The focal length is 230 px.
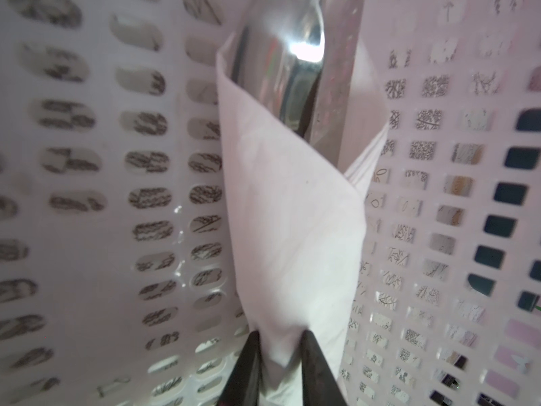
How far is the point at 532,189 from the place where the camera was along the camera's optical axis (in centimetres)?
6.5

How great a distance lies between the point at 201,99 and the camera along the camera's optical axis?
0.241ft

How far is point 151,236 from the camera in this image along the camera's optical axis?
0.248ft

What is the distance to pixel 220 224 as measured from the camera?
8.7 cm

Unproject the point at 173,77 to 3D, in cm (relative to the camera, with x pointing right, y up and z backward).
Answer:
(-2.8, 3.3, -6.8)

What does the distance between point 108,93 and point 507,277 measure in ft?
0.436

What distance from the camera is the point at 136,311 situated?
0.078 metres

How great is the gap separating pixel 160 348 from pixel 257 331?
3.7cm

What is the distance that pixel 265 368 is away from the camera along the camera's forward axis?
8.0 centimetres

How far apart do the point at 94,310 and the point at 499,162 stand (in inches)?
5.34

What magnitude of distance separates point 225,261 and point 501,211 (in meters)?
0.099

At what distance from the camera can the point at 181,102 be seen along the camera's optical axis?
71 mm

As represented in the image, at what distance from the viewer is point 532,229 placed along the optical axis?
0.217 feet

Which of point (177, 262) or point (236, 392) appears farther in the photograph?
point (177, 262)

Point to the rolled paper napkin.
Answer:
[294, 228]

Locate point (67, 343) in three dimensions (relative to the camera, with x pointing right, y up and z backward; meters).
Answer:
(-0.061, -0.039, -0.069)

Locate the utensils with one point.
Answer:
(284, 63)

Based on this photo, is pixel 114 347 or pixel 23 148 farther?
pixel 114 347
